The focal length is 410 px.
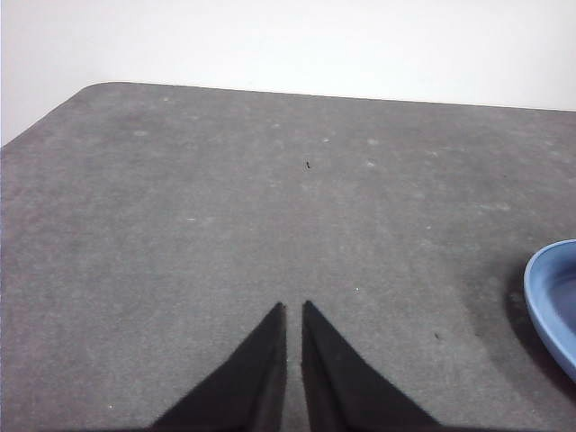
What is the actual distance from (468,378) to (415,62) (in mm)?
582

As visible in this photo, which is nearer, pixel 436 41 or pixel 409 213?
pixel 409 213

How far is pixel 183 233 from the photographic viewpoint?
35.0 cm

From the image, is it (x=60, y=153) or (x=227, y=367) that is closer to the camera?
(x=227, y=367)

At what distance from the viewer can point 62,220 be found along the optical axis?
0.353 m

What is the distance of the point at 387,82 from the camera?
714 mm

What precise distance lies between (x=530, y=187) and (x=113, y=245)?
1.459 ft

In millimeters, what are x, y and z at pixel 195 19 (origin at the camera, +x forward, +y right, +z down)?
(644, -155, -309)

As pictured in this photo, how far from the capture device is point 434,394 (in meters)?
0.236

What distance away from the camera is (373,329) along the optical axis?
27.4 centimetres

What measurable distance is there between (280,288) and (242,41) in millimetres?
502

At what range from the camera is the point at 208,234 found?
1.153ft

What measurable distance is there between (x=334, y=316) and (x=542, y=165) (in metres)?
0.407

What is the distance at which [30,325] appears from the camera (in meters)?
0.258

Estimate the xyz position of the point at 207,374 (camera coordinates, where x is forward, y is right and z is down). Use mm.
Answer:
(238, -51, 92)

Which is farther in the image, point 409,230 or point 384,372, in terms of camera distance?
point 409,230

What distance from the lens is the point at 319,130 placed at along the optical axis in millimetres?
576

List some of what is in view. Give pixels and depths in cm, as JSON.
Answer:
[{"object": "blue plate", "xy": [554, 301], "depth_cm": 31.0}]
